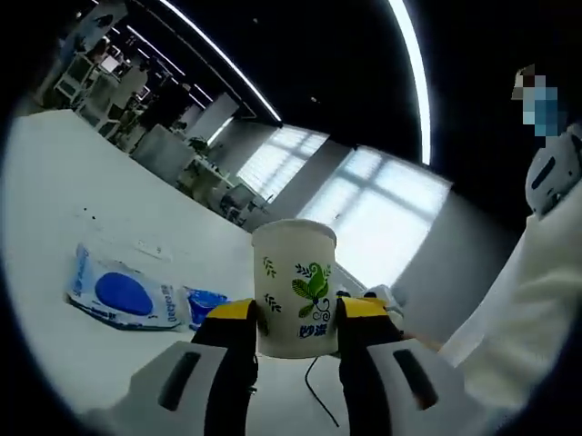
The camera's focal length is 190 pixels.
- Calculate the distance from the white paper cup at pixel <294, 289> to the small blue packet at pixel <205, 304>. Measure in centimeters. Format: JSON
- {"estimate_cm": 33.2}
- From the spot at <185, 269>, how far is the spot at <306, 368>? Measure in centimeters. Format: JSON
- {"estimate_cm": 41.0}
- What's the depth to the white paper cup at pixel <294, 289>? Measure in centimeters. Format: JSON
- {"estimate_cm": 9.8}
